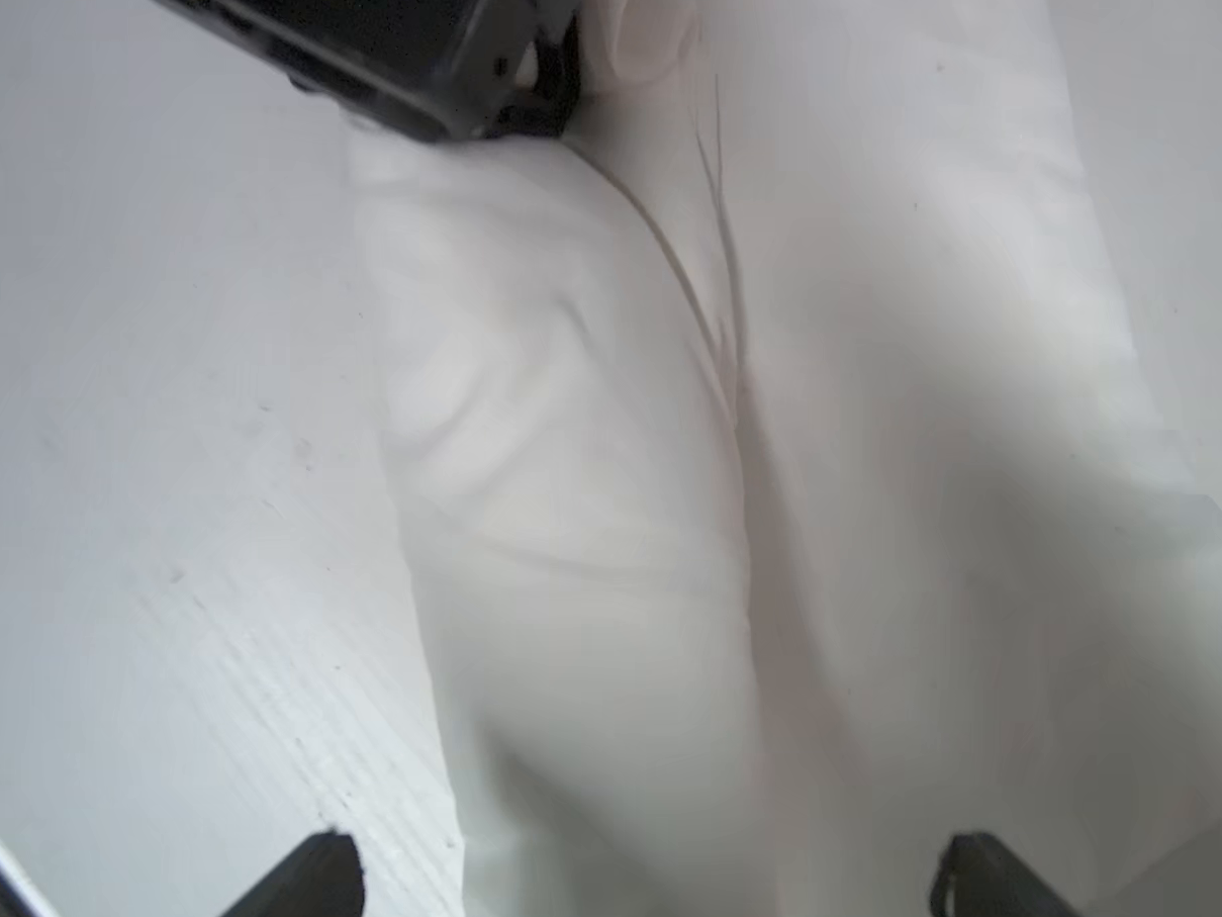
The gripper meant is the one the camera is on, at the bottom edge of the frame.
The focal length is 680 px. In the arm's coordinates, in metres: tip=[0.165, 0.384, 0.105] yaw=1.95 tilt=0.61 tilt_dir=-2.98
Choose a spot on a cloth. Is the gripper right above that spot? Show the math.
Cloth: pixel (818, 547)
Going straight down, the gripper lands at: (601, 726)
Gap right in the picture ≈ 0.063 m
Gap up in the picture ≈ 0.046 m
Picture right, in the arm's axes = (cos(yaw), sin(yaw)) = (cos(1.95), sin(1.95)) = (-0.370, 0.929)
Picture up, in the arm's axes = (-sin(yaw), cos(yaw)) = (-0.929, -0.370)
Move = gap right × picture right + gap up × picture up = 0.063 × (-0.370, 0.929) + 0.046 × (-0.929, -0.370) = (-0.066, 0.042) m
New position = tip + move = (0.165, 0.384) + (-0.066, 0.042) = (0.099, 0.426) m
Distance to move = √((-0.066)² + 0.042²) = 0.078 m
Lined up (within 0.02 m)? 0.078 ≥ 0.02, so no
